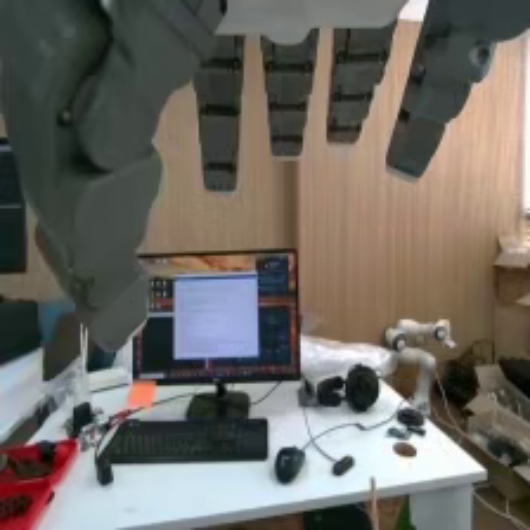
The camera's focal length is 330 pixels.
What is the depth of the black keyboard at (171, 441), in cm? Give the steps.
Physical size ≈ 41.9 cm
Endpoints: (112, 441), (266, 441)
Size in the image = 266 - 112 = 154 px
Depth = focal length * physical size / size in the image = 330 * 41.9 / 154 = 89.8 cm
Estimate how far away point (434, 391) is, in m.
2.958
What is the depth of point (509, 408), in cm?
219.8
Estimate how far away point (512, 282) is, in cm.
280.5
